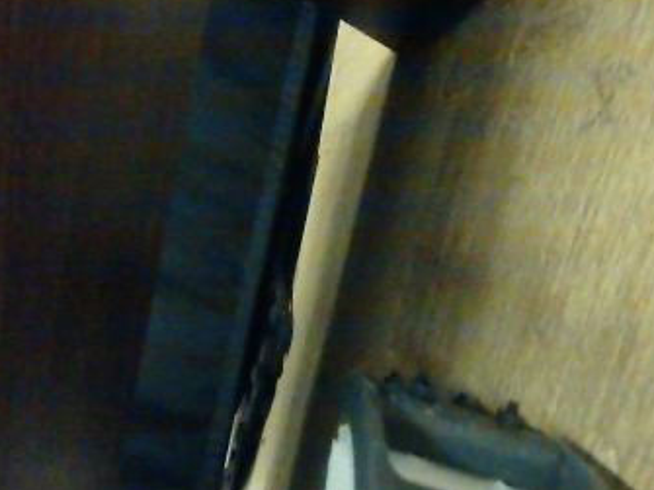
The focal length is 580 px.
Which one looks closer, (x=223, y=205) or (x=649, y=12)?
(x=649, y=12)

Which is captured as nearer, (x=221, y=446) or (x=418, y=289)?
(x=418, y=289)

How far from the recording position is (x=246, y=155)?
49.3cm

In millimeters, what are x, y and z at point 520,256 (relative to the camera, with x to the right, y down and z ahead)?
(41, 3, 125)

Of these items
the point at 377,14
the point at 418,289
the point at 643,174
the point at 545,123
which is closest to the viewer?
the point at 643,174

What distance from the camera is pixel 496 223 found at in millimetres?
139

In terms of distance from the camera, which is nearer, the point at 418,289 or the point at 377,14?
the point at 418,289

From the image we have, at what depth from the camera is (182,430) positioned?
460mm

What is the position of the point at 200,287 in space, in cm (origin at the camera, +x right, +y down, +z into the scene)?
(-10.7, 3.6, 47.7)

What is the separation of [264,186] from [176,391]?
184mm

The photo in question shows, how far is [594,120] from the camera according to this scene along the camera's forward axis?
0.366 feet

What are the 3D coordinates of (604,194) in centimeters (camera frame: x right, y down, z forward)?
(4.8, -0.9, 10.2)

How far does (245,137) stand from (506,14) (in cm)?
34.6

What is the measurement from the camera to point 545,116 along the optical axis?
0.429ft

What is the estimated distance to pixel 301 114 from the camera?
50.5cm

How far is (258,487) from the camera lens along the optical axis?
395mm

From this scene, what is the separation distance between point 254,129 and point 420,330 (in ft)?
1.17

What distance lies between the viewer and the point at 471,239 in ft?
0.50

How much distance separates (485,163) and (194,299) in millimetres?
361

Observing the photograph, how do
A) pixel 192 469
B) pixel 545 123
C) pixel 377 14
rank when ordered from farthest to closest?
1. pixel 192 469
2. pixel 377 14
3. pixel 545 123

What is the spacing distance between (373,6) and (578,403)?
8.00 inches

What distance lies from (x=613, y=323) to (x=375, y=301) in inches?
5.42

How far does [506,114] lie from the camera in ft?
0.50
